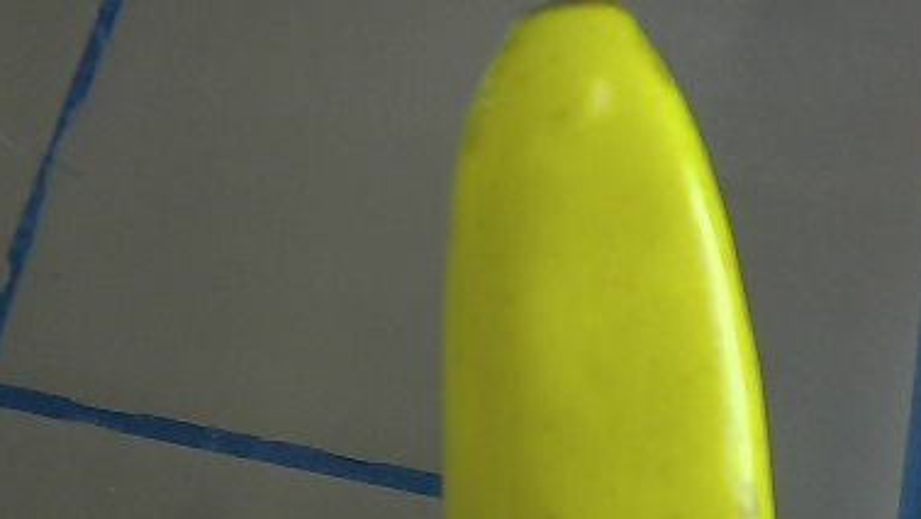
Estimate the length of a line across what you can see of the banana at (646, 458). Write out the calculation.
Physical size ≈ 3.3 cm
Opposite edges: (445, 468), (766, 453)
Size in the image = √((766 − 445)² + (468 − 453)²) = 321 px
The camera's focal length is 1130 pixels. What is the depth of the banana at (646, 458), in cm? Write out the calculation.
Distance = focal length × physical size / size in the image = 1130 × 3.3 / 321 = 11.6 cm
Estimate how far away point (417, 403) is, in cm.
47.8
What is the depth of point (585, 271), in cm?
11.2
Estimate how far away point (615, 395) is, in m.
0.109
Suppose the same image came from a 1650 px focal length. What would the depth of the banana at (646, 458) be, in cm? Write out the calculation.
Distance = focal length × physical size / size in the image = 1650 × 3.3 / 321 = 17.0 cm
